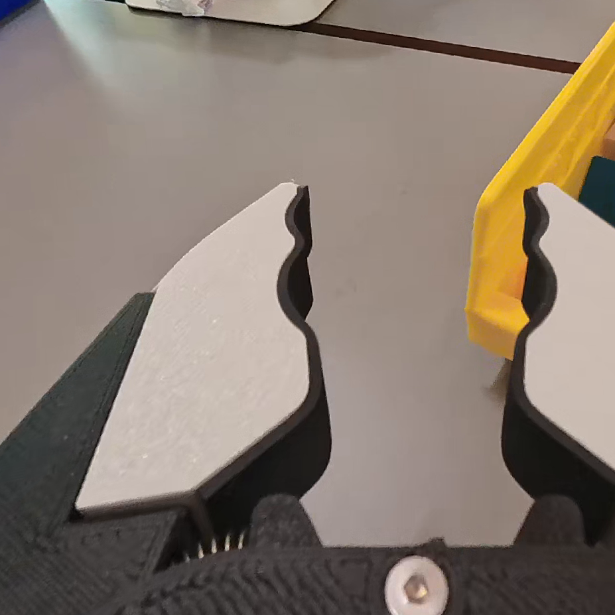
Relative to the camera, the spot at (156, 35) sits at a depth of 53 centimetres.
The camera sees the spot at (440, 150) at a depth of 36 centimetres.
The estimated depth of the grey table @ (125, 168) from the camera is 41 centimetres.
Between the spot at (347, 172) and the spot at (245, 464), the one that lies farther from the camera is the spot at (347, 172).
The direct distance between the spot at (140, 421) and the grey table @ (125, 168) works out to 36 centimetres.
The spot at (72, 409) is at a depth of 8 centimetres.
